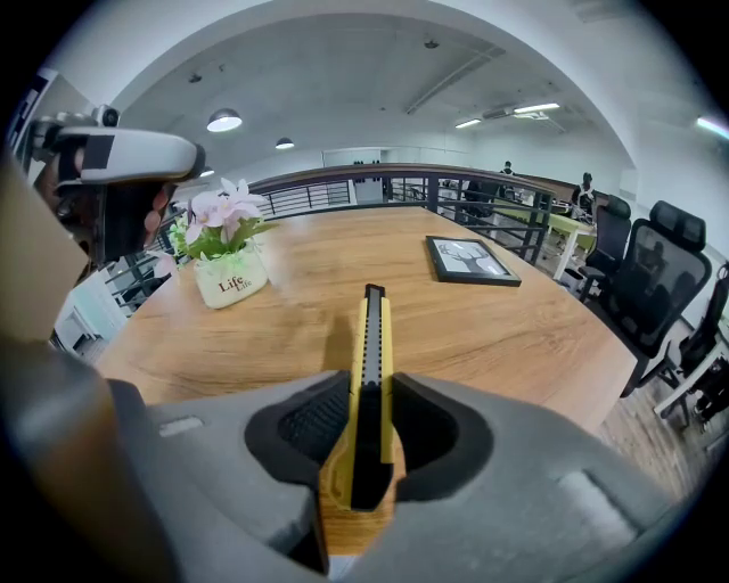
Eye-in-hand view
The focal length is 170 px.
Which is farther out, the spot at column 439, row 317 or the spot at column 280, row 224?
Answer:
the spot at column 280, row 224
Tell me how far it is between the spot at column 515, row 271 and the spot at column 439, row 317.
Answer:
24.1 centimetres
Find the distance between the spot at column 300, row 254 and the camera.
Answer:
40.9 centimetres
Estimate the camera's range to the spot at column 284, row 281.
Answer:
30.5 centimetres
